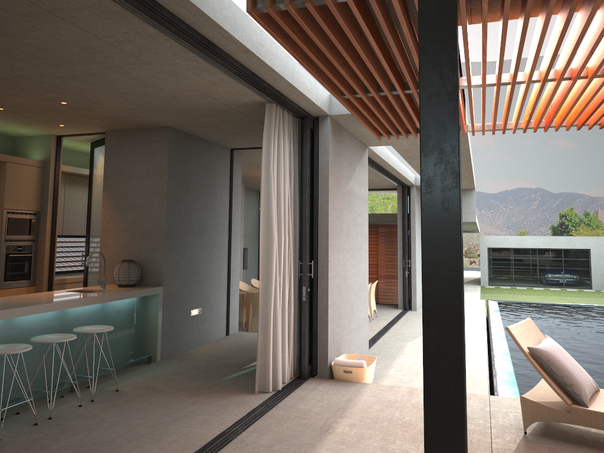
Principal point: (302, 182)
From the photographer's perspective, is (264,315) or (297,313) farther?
(297,313)

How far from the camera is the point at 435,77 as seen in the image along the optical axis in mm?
1704

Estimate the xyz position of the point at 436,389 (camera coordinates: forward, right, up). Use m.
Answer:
(1.60, 0.41, -0.64)

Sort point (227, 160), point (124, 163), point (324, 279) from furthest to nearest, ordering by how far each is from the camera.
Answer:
1. point (227, 160)
2. point (124, 163)
3. point (324, 279)

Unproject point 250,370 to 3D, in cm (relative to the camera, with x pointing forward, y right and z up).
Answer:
(600, -59, -216)

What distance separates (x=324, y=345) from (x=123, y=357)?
2340mm

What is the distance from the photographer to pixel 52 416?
4.42 m

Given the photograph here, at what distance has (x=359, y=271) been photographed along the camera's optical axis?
7.35 m

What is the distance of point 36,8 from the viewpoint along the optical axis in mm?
3297

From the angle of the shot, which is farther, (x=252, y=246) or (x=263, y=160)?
(x=252, y=246)

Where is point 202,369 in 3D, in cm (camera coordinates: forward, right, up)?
(603, -116, -216)

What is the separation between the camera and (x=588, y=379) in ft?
13.9

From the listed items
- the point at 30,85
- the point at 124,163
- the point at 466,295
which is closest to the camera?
the point at 30,85

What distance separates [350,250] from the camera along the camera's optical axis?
6854 mm

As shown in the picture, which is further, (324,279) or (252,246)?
(252,246)

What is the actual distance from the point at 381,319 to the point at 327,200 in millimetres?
6643

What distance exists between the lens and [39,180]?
7.31m

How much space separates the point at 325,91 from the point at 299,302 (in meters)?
2.44

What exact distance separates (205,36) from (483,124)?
325 centimetres

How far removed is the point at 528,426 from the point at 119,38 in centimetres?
435

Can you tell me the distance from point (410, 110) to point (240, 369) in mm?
3515

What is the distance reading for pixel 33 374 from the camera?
484 centimetres

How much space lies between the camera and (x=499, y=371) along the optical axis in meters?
7.37
